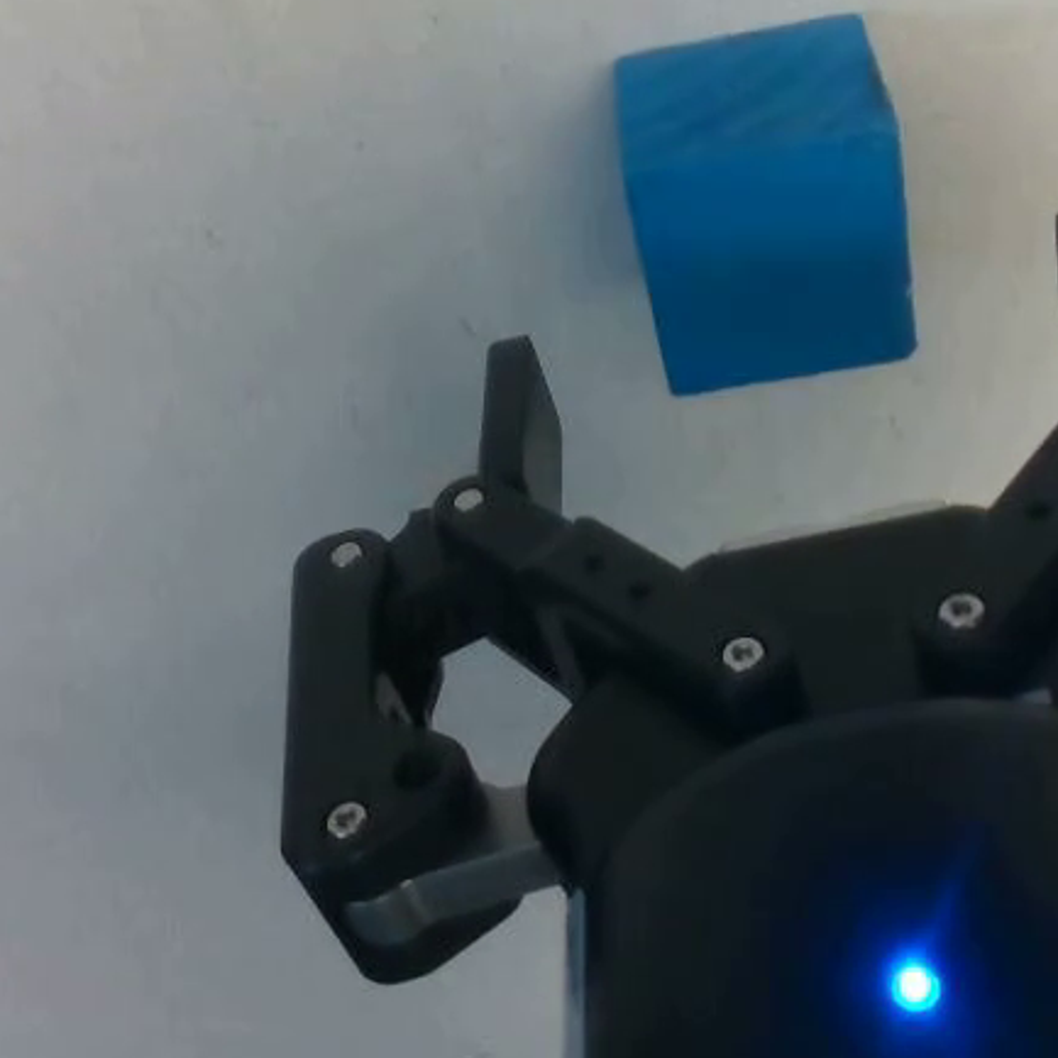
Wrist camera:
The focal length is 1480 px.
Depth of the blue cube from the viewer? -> 26.1 cm
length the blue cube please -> 6.6 cm
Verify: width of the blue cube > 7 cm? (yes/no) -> no
